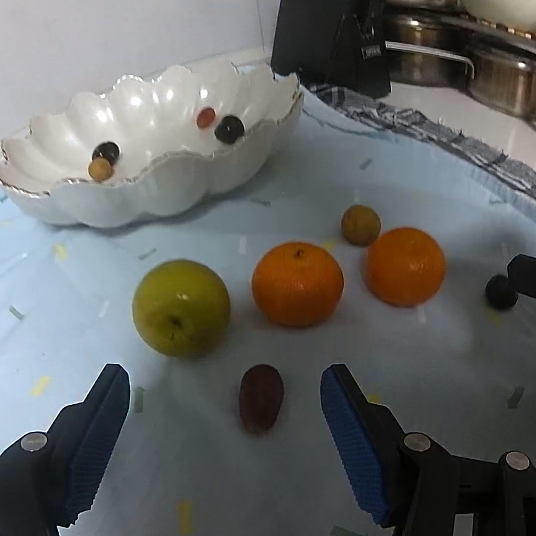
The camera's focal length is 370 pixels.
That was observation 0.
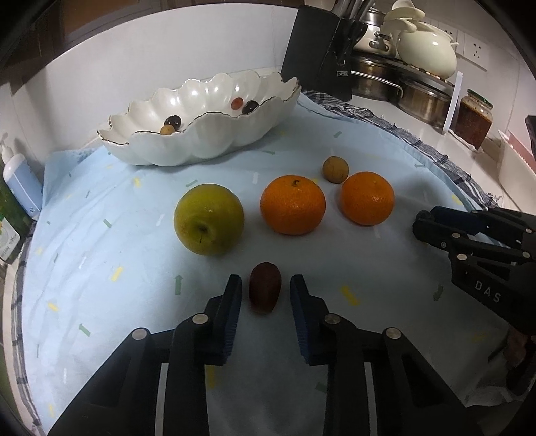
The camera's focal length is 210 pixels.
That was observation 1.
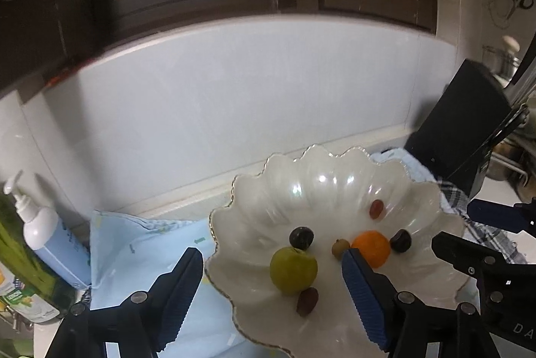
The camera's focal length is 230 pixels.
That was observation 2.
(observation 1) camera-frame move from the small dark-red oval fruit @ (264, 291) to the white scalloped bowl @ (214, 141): 46 millimetres left, 114 millimetres up and 60 millimetres forward
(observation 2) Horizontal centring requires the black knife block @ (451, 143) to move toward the left.
